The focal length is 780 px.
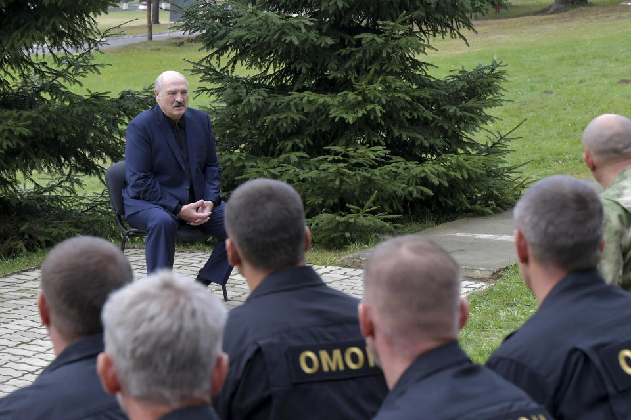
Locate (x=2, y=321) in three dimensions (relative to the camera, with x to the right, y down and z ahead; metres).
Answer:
(-2.47, 0.89, 6.14)

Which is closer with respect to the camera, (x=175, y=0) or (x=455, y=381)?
(x=455, y=381)

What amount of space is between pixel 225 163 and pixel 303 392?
21.5ft

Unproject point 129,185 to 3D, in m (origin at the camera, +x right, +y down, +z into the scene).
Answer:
(-1.47, -0.19, 6.12)

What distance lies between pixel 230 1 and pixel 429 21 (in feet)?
7.75

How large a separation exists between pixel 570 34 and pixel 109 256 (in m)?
29.1

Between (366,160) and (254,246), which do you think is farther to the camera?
(366,160)

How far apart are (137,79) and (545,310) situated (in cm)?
2816

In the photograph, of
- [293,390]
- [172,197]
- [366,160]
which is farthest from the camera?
[366,160]

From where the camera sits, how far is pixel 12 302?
6.72m

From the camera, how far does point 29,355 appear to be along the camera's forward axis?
5324 millimetres

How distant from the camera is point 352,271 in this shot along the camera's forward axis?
7.38 metres

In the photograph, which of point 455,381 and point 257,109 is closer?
point 455,381

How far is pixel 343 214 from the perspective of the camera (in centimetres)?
855

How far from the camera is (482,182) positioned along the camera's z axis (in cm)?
923

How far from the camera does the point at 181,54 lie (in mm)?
35625

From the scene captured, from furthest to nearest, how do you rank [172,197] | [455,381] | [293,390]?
1. [172,197]
2. [293,390]
3. [455,381]

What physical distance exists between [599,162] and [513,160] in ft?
36.0

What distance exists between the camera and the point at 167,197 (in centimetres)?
610

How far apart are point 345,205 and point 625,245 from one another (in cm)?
551

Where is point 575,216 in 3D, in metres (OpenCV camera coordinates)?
(0.87, 0.02, 2.59)

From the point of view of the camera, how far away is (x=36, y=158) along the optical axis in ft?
28.2

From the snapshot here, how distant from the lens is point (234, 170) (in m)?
9.08
